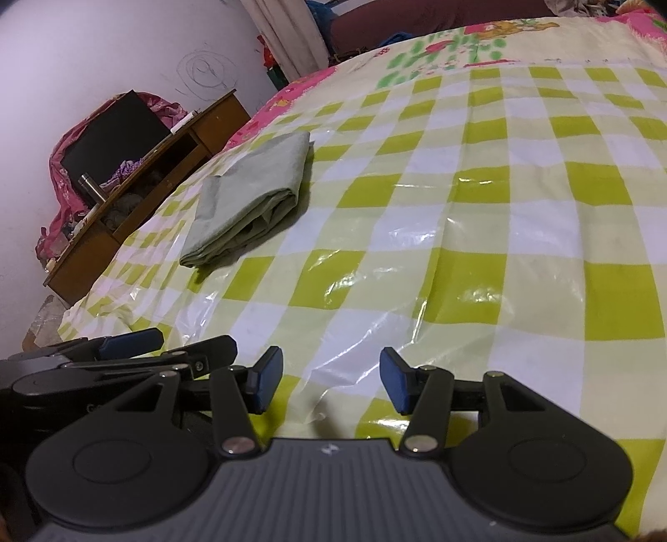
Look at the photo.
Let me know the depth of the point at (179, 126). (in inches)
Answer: 58.3 inches
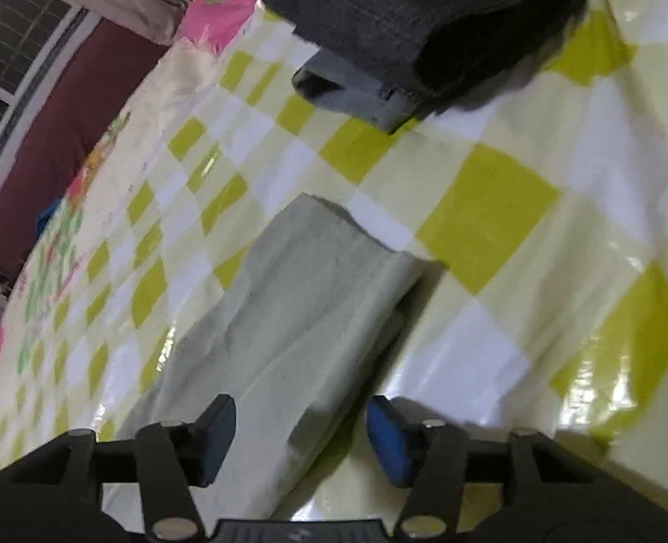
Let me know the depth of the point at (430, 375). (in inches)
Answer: 6.2 inches
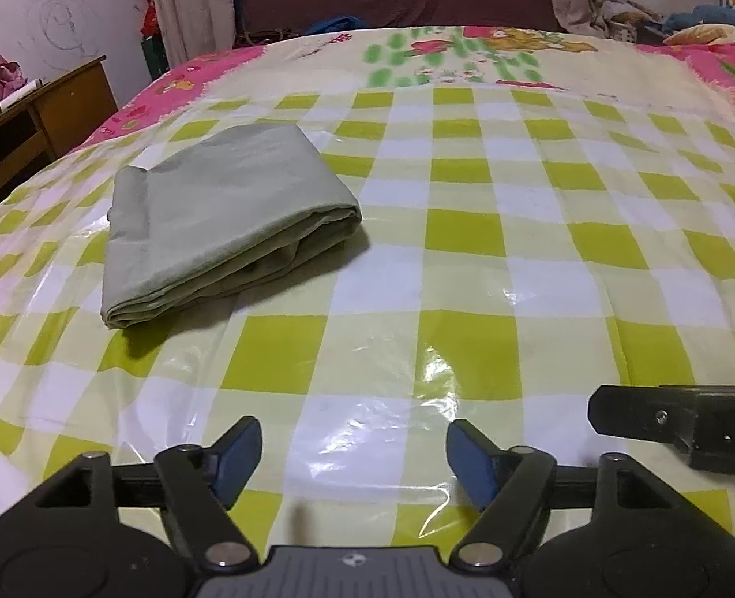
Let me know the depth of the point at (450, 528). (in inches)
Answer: 6.3 inches
